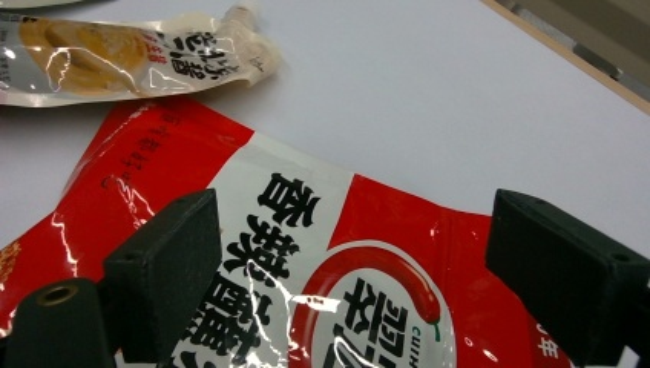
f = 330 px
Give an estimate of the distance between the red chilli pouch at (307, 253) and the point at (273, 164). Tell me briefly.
Around 5 centimeters.
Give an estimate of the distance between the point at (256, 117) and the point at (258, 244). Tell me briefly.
Around 8 centimeters.
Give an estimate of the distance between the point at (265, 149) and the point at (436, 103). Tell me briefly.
Around 14 centimeters.
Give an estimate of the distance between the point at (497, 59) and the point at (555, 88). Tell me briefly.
Around 6 centimeters.
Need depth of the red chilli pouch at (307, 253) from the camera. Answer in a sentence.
The depth is 14 centimeters.
